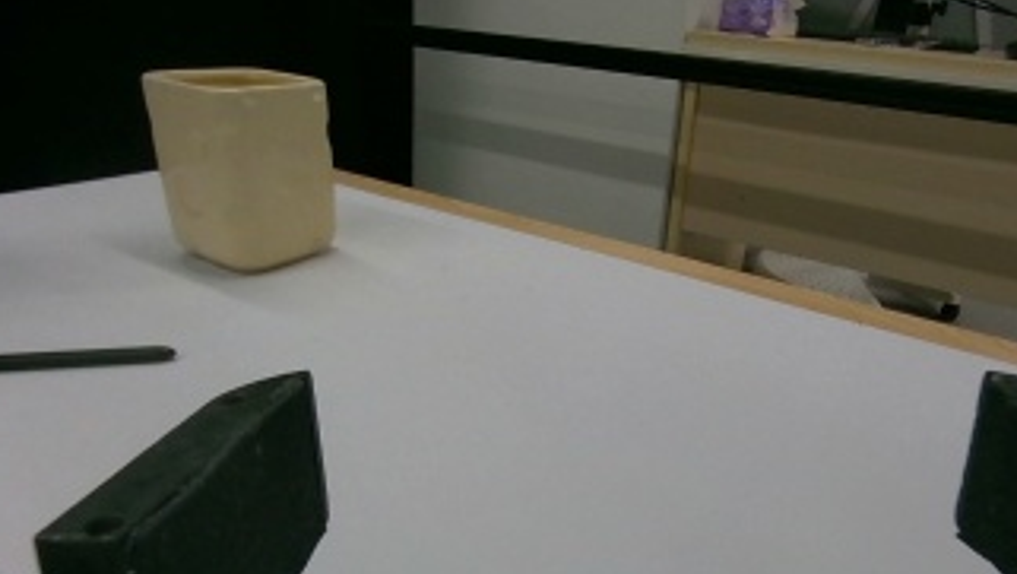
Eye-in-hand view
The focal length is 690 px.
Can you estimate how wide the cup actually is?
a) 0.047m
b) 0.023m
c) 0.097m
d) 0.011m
c
